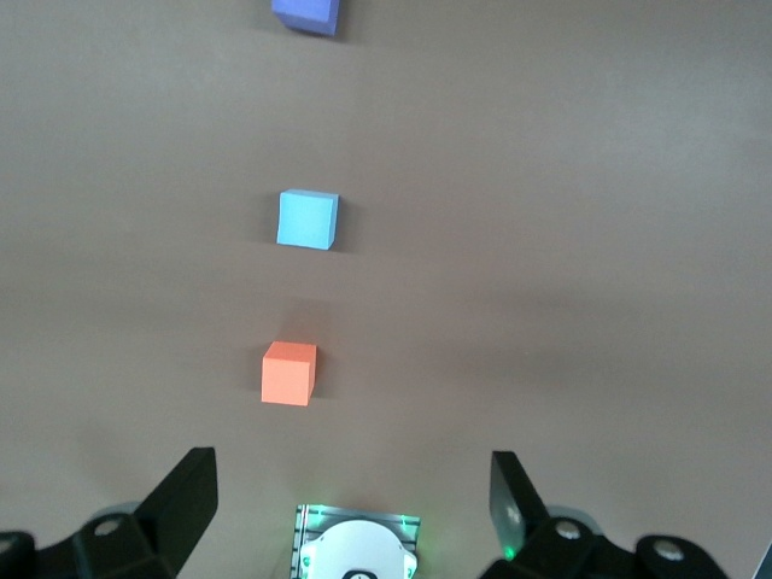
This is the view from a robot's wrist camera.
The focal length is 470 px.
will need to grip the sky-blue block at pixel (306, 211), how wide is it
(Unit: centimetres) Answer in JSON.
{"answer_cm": 6.5}
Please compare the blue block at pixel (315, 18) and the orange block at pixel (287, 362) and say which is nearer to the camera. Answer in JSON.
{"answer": "blue block"}
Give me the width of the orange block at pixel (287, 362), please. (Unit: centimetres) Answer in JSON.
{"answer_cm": 6.6}
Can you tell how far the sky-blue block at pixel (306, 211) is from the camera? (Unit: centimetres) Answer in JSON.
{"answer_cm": 54.1}
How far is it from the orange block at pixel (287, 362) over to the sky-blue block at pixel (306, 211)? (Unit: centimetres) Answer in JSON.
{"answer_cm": 19.4}
